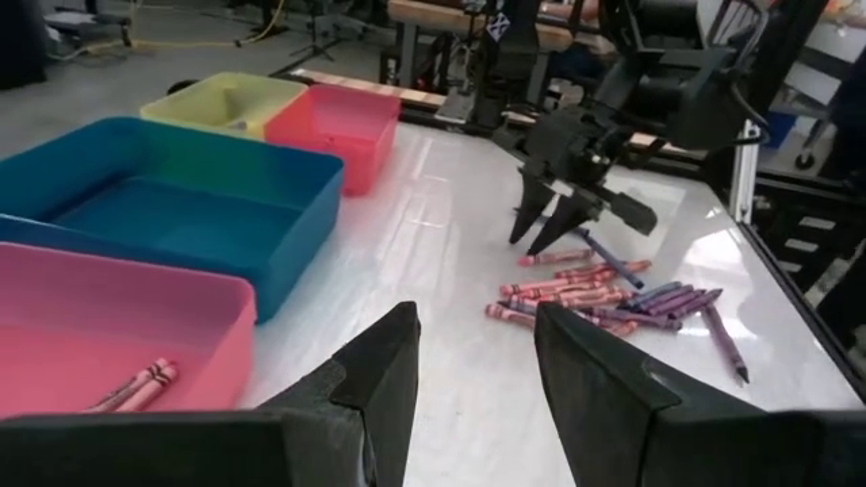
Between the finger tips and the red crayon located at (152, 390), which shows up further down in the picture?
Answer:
the red crayon located at (152, 390)
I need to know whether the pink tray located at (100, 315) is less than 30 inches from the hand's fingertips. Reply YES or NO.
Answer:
YES
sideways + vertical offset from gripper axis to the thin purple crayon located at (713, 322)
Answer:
right: 9.8 inches, then down: 5.9 inches
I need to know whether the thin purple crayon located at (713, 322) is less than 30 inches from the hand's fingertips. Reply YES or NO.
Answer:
YES
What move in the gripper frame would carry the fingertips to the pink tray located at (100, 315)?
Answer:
left: 9.8 inches, then down: 3.8 inches, then forward: 7.0 inches
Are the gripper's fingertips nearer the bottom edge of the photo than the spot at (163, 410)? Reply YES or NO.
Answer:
NO
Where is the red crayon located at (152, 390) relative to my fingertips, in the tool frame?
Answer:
left: 7.6 inches, then down: 4.9 inches, then forward: 5.2 inches
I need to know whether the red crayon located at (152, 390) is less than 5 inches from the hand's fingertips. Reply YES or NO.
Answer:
NO
